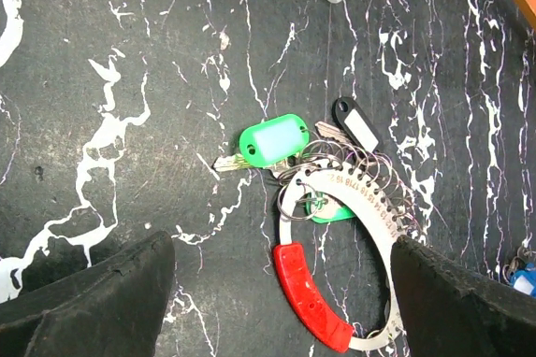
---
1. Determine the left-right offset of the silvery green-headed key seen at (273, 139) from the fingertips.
Approximately 0.5 cm to the left.
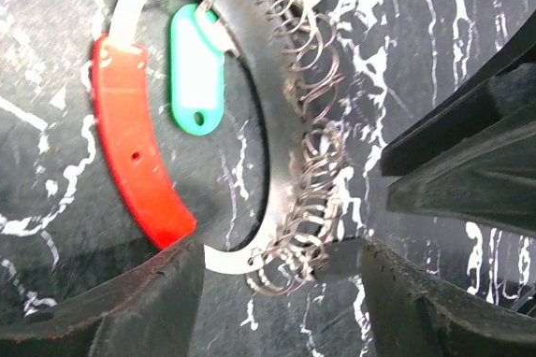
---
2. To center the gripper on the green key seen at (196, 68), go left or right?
The green key seen at (196, 68)? left.
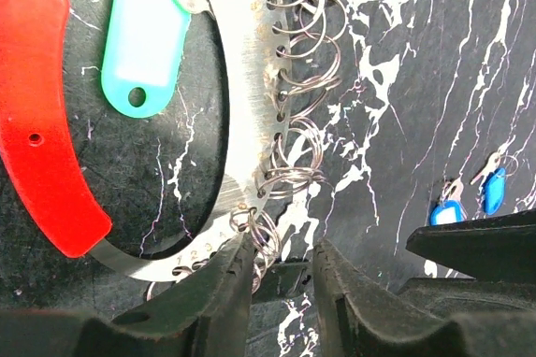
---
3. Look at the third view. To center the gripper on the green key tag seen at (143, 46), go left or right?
Hmm, left.
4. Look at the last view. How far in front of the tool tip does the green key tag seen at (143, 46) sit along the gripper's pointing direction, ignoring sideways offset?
2.5 cm along the approach axis.
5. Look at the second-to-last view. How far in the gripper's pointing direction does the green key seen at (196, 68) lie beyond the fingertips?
5.5 cm more.
